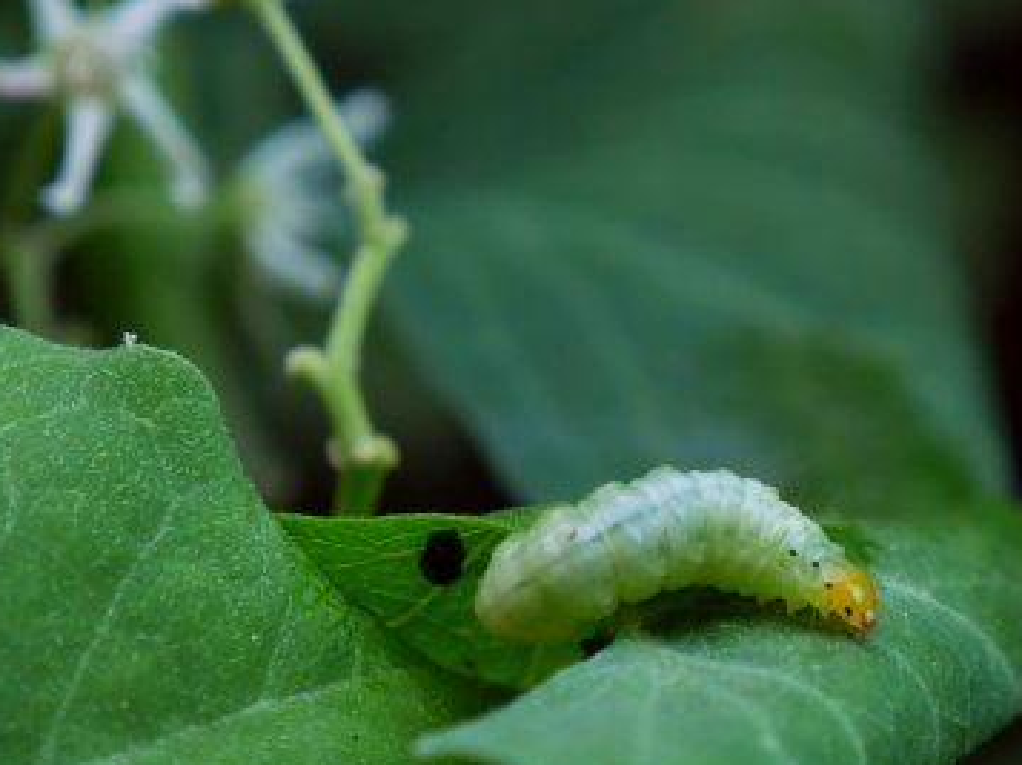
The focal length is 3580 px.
Compute the depth of the caterpillar body segment in camera coordinates. Use millimetres.
=> 170 millimeters
What depth would a depth sensor at the camera report for the green stem near <362, 276>? Use millimetres.
=> 187 millimeters
What's the 3D distance the green stem near <362, 276> to the caterpillar body segment near <668, 557>? Use millimetres.
=> 27 millimeters
